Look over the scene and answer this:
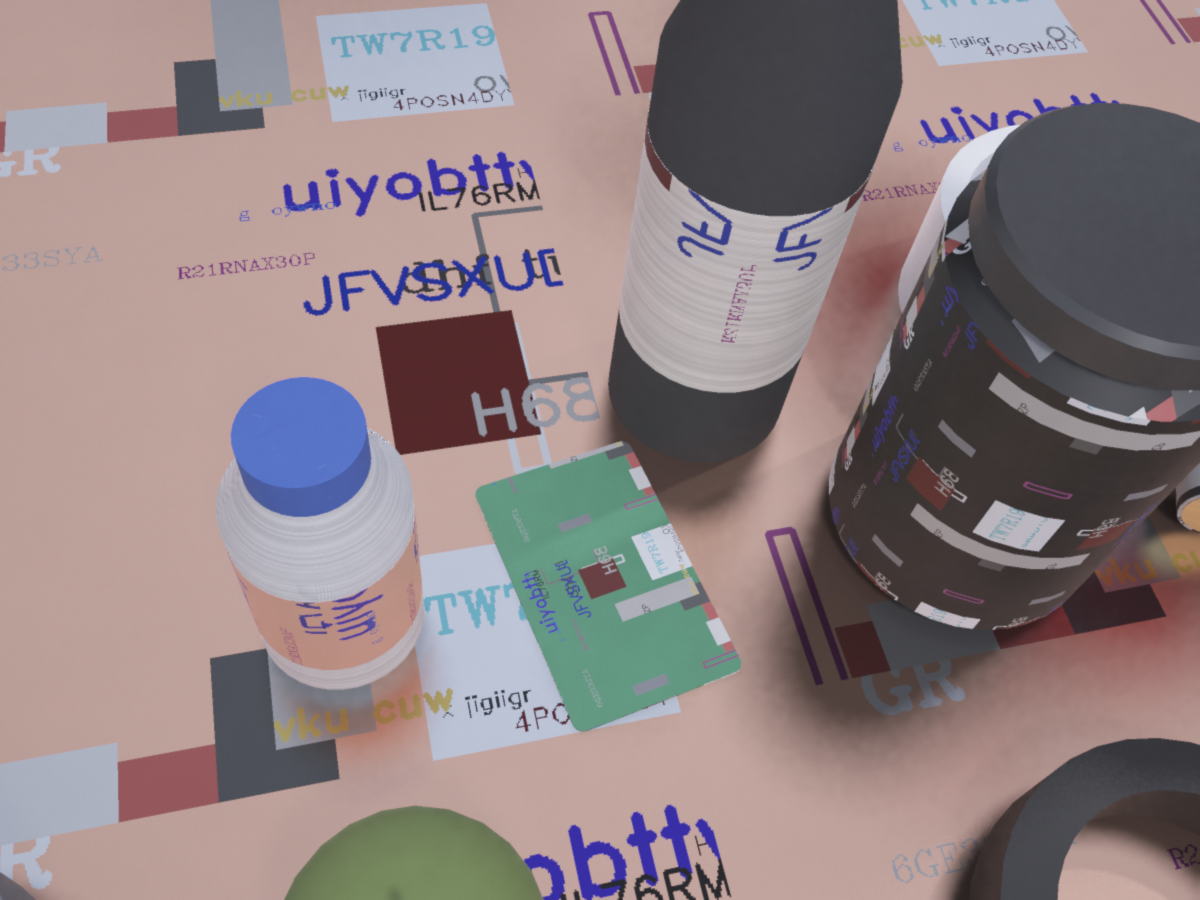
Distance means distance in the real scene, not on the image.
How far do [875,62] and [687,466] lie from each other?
155 mm

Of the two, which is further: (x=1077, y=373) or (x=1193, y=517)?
(x=1193, y=517)

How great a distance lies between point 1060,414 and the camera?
0.268 metres

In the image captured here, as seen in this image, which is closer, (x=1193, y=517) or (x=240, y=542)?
(x=240, y=542)

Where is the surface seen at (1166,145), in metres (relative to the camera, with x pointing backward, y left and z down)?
(-0.280, -0.135, -0.072)

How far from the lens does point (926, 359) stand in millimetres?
295

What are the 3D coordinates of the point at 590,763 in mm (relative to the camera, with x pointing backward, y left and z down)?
(-330, 3, 88)

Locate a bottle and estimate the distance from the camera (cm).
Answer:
(322, 534), 27.3 cm

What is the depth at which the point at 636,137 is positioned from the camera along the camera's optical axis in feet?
1.530

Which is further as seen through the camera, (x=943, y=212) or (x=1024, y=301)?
(x=943, y=212)

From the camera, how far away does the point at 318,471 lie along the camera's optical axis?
0.854ft

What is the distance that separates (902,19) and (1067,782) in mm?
347

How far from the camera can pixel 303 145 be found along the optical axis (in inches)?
17.67

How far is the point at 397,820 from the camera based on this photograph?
0.269 m

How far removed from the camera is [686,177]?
291 millimetres

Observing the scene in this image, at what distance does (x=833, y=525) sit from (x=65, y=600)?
0.234 m

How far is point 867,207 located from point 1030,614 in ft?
0.588

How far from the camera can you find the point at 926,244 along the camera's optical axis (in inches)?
15.92
